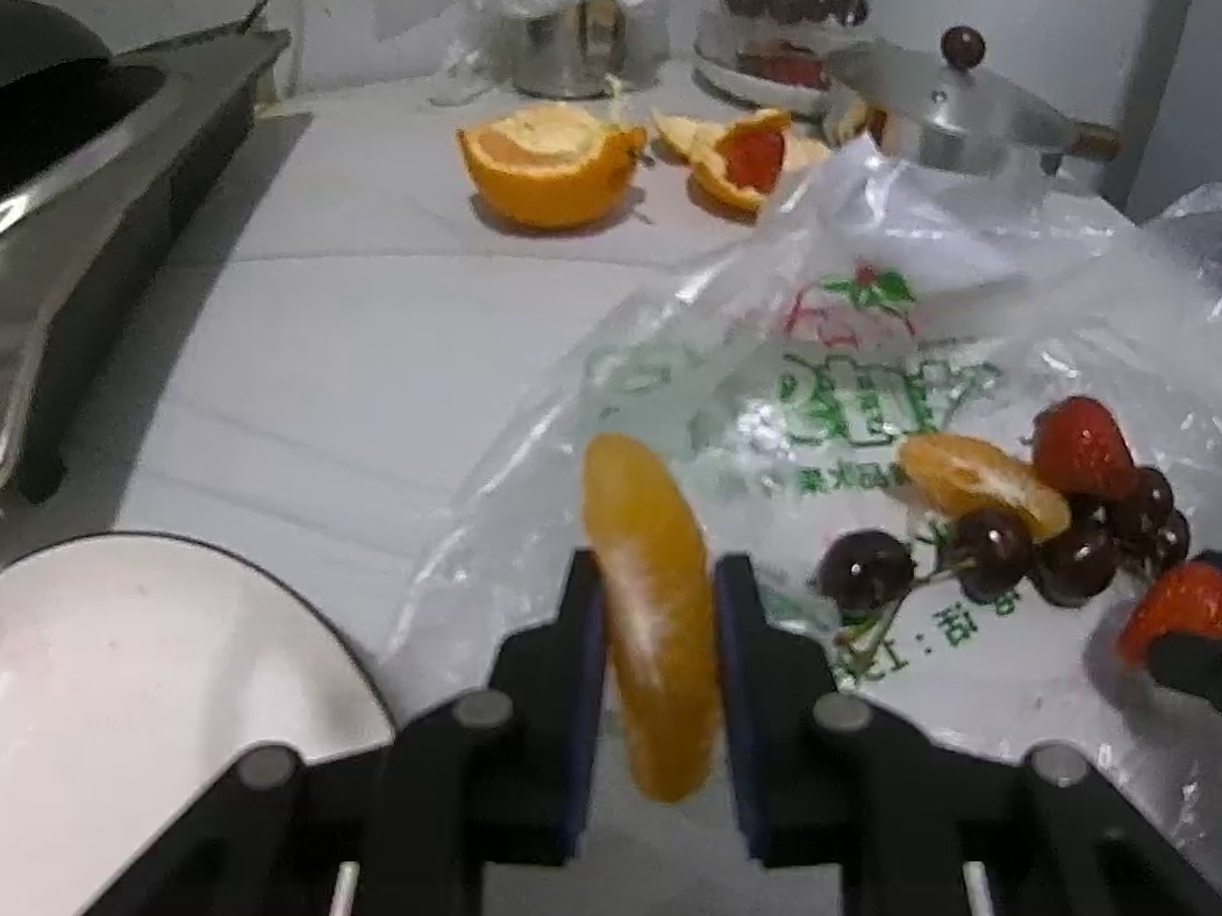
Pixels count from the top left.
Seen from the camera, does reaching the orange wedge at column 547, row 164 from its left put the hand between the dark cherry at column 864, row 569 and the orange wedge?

No

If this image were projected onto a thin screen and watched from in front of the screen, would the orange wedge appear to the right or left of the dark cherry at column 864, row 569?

Left

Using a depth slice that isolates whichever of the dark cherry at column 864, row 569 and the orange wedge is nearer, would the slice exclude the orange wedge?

Yes

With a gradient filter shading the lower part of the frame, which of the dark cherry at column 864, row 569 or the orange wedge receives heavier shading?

The dark cherry

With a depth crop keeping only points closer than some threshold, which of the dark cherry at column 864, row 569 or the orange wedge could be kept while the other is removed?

The dark cherry

